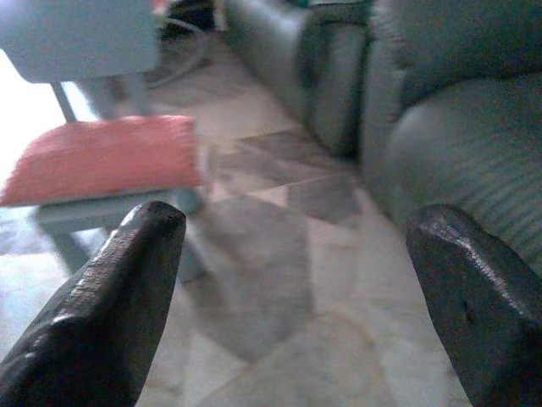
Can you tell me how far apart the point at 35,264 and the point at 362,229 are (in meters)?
0.921

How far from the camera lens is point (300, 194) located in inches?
43.19

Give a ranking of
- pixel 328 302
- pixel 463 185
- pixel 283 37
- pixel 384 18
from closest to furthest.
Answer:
pixel 463 185
pixel 384 18
pixel 328 302
pixel 283 37

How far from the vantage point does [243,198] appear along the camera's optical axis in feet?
3.603

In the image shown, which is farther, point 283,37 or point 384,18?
point 283,37

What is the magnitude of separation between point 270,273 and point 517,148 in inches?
23.72

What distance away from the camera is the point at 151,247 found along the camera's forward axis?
0.077m

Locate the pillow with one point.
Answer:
[102, 157]

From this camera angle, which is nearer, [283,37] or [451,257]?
[451,257]

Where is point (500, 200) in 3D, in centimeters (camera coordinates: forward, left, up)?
(50.4, -32.6, 0.5)

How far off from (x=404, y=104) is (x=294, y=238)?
45.8 cm

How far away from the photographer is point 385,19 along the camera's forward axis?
0.683m

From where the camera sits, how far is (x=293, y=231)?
3.273ft

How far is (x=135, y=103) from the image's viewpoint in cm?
83.4

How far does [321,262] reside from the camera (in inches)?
36.37

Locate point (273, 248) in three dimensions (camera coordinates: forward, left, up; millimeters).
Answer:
(962, 7, -122)

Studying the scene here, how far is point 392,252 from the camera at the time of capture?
93.3cm

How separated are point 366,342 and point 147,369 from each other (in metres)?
0.804
